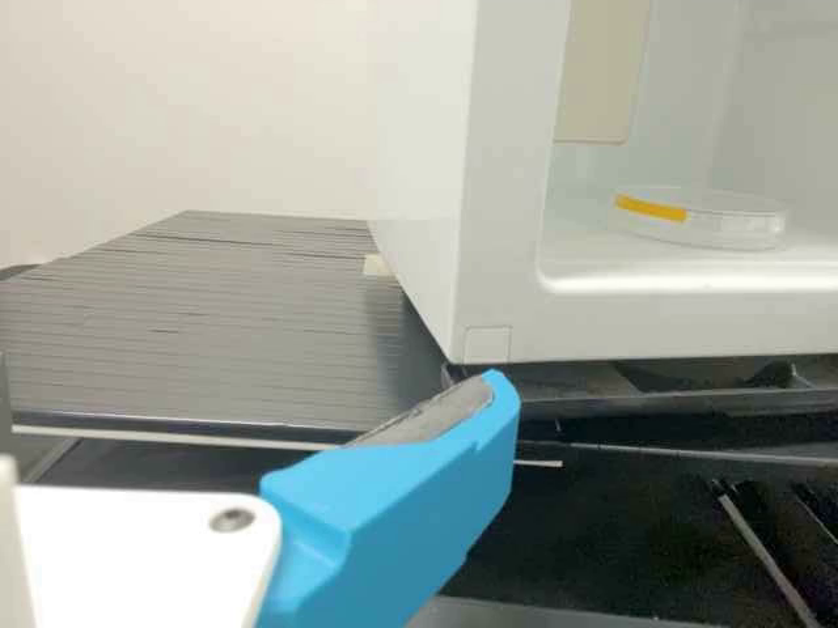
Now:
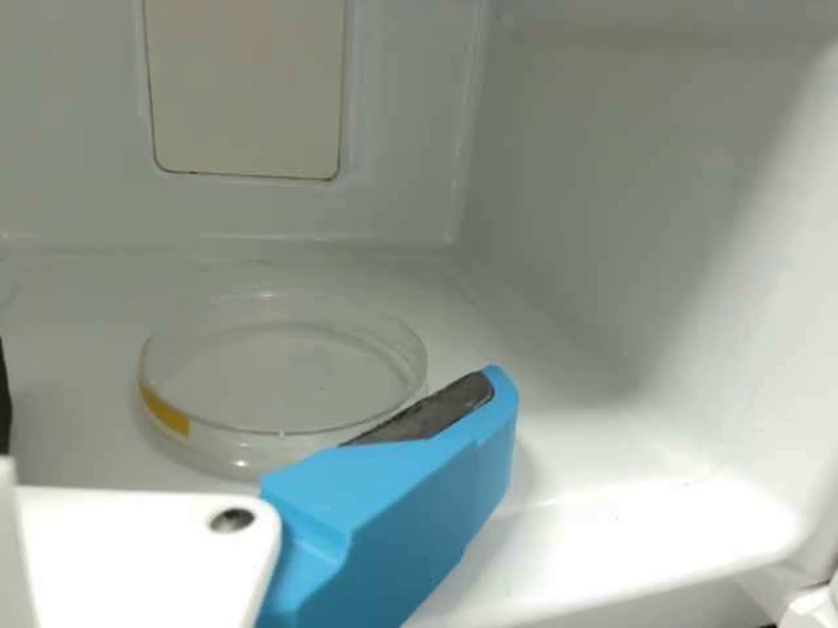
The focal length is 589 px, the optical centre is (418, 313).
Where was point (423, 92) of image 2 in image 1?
[696, 75]
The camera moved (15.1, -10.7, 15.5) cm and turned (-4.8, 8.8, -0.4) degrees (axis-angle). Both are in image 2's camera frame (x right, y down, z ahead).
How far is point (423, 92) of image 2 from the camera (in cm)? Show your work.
In image 1: (696, 75)
Lens distortion: small
With the camera's turn undone = (696, 75) rotated by (4.8, -8.8, 0.4) degrees = (602, 33)
Disparity in x = 602 - 423 = 179 px
Pixels from centre = 602 - 418 = 184 px
Depth = (focal length × move right - pixels from centre × move ahead) / disparity = (589 × 15.1 - 184 × 15.5) / 179 = (8893.9 - 2852) / 179 = 6041.9 / 179 = 33.8 cm
